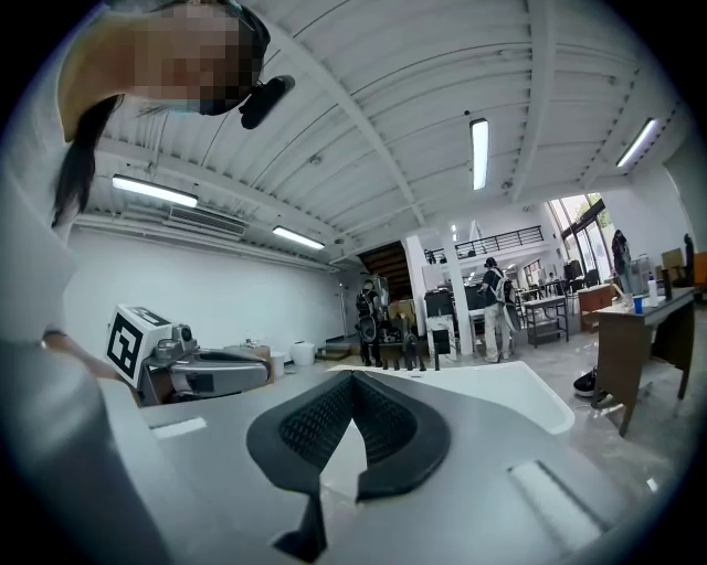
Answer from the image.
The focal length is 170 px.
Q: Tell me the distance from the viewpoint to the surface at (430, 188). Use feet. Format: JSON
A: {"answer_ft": 7.7}
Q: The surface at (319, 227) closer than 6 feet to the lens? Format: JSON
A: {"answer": false}
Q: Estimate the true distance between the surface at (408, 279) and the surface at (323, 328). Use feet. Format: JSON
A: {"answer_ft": 9.1}
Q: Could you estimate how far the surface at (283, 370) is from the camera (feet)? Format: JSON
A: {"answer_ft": 9.5}
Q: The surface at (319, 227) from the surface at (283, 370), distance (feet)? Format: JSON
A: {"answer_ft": 9.2}
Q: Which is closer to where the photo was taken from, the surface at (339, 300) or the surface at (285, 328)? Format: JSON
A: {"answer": "surface at (285, 328)"}
